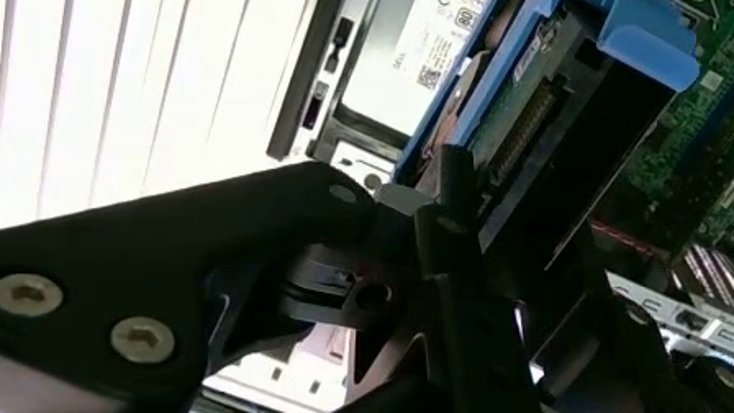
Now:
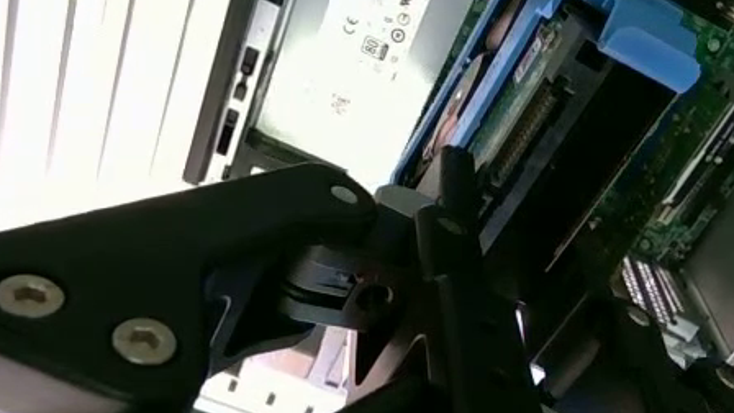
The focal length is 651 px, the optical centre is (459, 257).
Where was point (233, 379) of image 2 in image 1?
[278, 366]
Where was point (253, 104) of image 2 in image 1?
[342, 76]
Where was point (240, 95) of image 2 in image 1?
[330, 67]
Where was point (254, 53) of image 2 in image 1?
[348, 24]
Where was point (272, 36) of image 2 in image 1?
[367, 7]
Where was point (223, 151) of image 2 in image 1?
[309, 125]
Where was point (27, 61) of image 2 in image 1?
[83, 42]
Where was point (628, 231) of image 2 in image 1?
[694, 212]
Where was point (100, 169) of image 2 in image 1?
[153, 151]
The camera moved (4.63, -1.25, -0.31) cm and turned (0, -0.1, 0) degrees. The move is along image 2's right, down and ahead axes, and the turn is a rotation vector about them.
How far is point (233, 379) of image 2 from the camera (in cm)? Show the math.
In image 1: (278, 366)
Lens distortion: small
Corrected for the turn = (278, 366) rotated by (0, 0.1, 0) degrees = (279, 366)
Shift in x = 279 − 233 = 46 px
Pixels from centre = 279 − 459 = -180 px
Depth = (focal length × move right − pixels from centre × move ahead) / shift = (651 × 4.63 − (-180) × (-0.31)) / 46 = (3014.13 − 55.8) / 46 = 2958.33 / 46 = 64.3 cm
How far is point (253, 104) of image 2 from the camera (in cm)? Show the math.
In image 1: (342, 76)
Lens distortion: small
Corrected for the turn = (342, 76) rotated by (0, 0.1, 0) degrees = (343, 76)
Shift in x = 343 − 253 = 90 px
Pixels from centre = 343 − 459 = -116 px
Depth = (focal length × move right − pixels from centre × move ahead) / shift = (651 × 4.63 − (-116) × (-0.31)) / 90 = (3014.13 − 35.96) / 90 = 2978.17 / 90 = 33.1 cm
